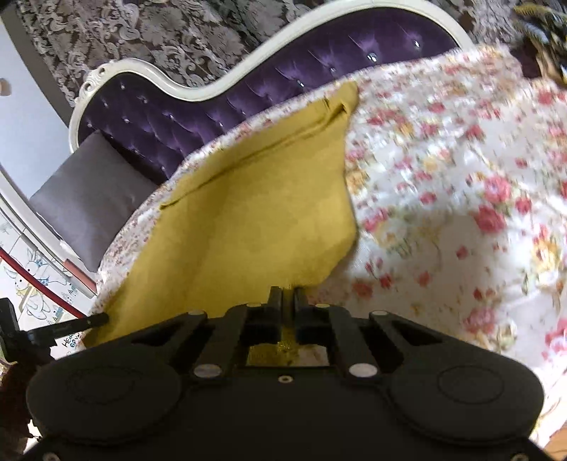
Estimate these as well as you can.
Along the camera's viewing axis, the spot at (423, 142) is 24.4 centimeters out.
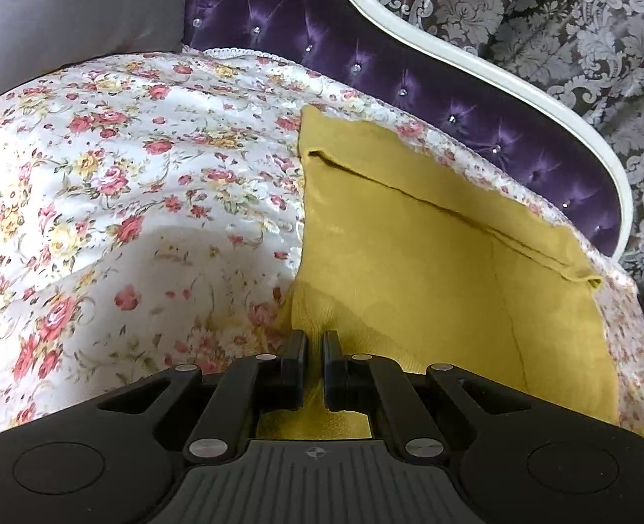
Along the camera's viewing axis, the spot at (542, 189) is 59.5 centimeters out.
